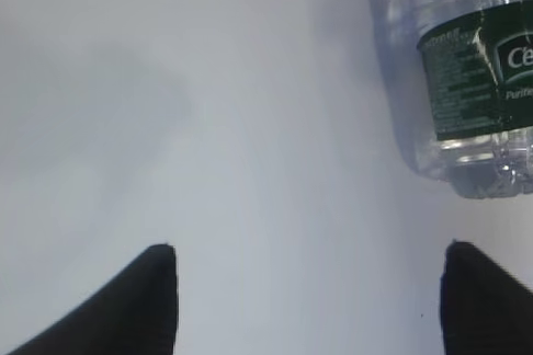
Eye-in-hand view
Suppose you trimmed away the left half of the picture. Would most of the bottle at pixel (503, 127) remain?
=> Yes
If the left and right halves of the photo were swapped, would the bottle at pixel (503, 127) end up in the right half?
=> No
